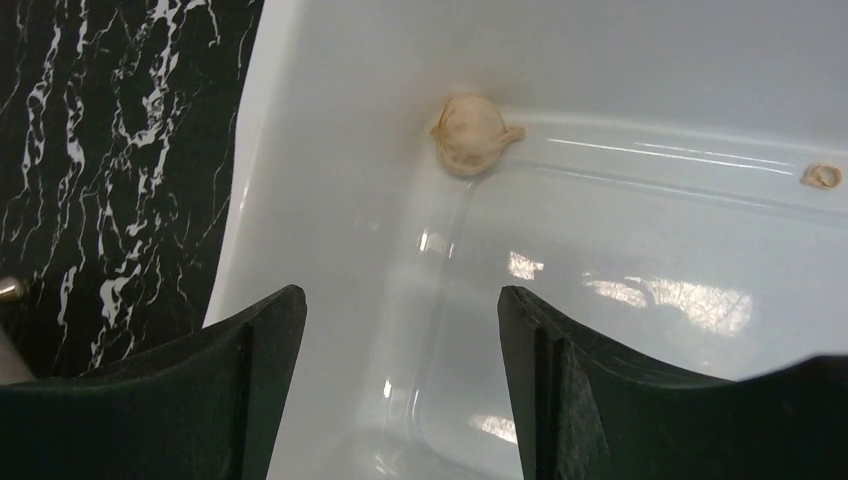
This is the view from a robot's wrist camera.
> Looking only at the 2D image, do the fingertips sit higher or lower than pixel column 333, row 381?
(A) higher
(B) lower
A
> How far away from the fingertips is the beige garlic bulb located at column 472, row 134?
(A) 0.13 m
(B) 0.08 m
A
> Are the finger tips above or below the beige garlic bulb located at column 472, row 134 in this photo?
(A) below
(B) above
A
